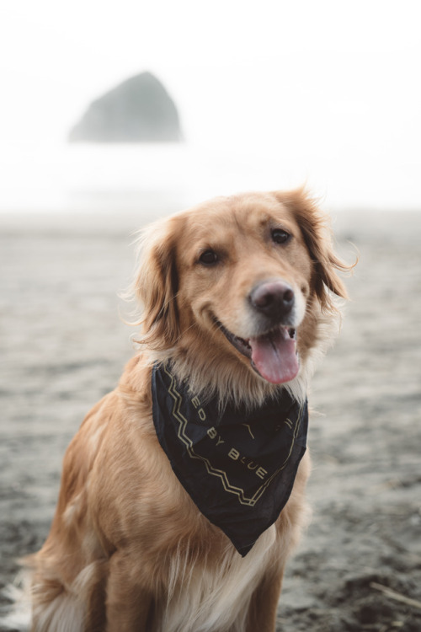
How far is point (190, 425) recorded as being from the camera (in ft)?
7.35

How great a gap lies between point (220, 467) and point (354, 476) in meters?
1.71

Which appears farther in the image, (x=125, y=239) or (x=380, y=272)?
(x=125, y=239)

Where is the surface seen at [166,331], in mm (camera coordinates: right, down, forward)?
(-186, 66, 2416)

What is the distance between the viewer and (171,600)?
2340mm

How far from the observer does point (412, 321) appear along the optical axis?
693cm

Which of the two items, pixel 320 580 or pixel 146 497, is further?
pixel 320 580

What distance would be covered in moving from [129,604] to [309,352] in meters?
1.22

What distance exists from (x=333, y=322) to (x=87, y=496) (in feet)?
4.19

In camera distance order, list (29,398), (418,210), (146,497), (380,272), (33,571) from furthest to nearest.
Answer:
(418,210), (380,272), (29,398), (33,571), (146,497)

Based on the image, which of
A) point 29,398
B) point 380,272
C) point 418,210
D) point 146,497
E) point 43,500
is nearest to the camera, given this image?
point 146,497

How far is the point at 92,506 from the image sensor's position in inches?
92.7

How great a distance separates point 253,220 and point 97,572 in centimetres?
157

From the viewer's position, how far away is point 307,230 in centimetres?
254

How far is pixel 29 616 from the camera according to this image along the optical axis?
103 inches

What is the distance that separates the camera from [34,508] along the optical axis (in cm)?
334

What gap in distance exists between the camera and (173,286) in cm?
248

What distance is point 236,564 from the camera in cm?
226

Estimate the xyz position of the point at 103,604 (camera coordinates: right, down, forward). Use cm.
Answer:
(-44, 120, 238)

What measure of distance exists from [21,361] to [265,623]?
3.84m

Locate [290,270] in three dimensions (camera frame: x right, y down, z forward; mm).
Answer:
(314, -176, 2242)

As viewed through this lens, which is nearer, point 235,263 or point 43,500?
point 235,263

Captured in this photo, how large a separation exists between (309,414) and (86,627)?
1322mm
